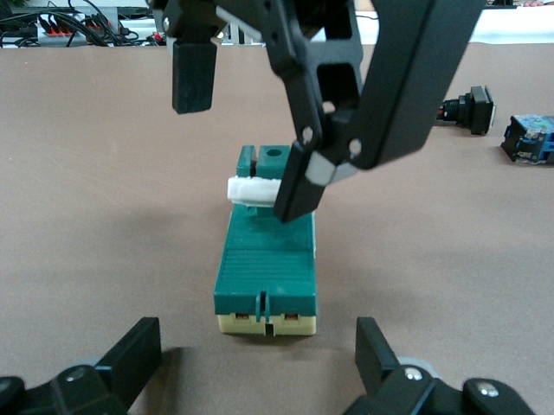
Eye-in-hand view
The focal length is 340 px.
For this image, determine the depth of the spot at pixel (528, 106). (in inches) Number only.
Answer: 15.1
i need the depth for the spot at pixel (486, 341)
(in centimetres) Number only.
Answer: 15.0
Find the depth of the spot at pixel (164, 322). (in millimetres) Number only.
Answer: 159
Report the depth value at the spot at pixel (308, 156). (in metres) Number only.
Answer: 0.131
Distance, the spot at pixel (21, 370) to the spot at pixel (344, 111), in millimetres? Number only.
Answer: 171
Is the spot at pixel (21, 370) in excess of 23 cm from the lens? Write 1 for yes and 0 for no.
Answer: 0
